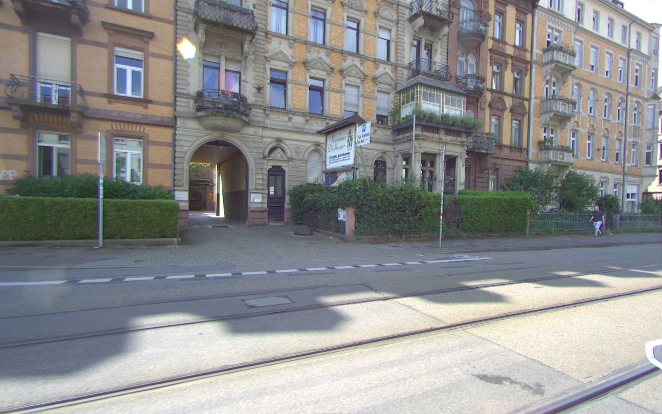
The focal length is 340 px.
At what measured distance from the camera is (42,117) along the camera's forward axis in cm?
1334

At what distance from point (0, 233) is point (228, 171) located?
1538 centimetres

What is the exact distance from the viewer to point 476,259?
9.43 meters

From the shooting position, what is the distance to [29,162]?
521 inches

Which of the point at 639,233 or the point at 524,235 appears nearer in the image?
the point at 524,235

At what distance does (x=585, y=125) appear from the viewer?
30.9 metres

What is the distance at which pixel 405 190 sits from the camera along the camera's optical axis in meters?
13.7

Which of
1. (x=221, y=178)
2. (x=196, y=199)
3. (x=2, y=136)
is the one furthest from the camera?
(x=196, y=199)

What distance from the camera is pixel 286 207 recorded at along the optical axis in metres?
17.9

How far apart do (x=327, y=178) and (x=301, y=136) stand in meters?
4.31

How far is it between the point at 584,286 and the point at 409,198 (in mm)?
7918

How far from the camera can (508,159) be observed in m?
26.1

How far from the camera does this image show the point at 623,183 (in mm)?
34243

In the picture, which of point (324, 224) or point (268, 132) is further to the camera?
point (268, 132)

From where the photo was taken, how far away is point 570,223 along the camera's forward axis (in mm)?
19914

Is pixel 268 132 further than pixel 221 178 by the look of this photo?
No

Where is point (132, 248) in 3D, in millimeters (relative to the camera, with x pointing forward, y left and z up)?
(9517, 5629, -1047)

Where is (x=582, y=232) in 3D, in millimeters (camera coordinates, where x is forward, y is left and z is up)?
(19123, -14004, -1256)

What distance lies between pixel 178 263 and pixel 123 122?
9853mm

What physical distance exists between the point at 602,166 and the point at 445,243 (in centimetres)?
2947

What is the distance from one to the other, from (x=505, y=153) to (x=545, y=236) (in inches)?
438

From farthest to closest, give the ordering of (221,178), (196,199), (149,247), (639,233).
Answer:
(196,199) → (221,178) → (639,233) → (149,247)

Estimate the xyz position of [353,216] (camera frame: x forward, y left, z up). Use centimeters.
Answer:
(1297, -78, -27)
